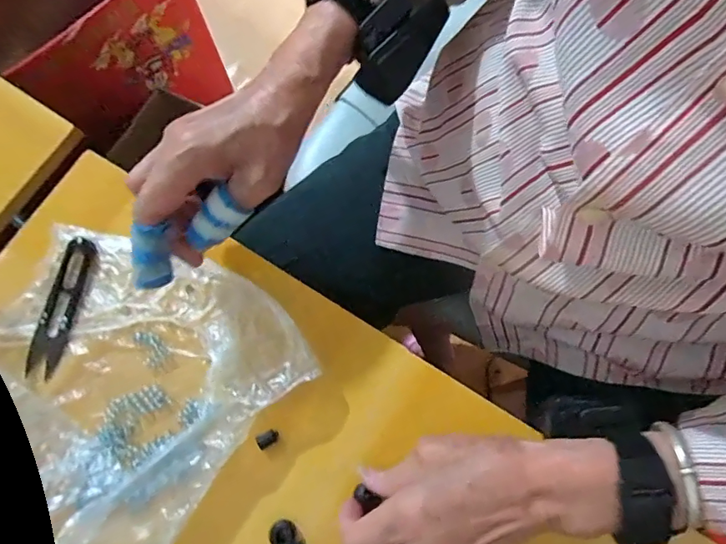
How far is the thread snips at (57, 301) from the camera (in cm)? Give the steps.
Opposite edges: (81, 236), (31, 373)
Real size ≈ 10.5 cm
Size in pixels = sqrt((81 - 31)^2 + (373 - 236)^2) = 146 px
Focal length ≈ 480 px
Depth = focal length * real size / size in pixels = 480 * 10.5 / 146 = 34.5 cm
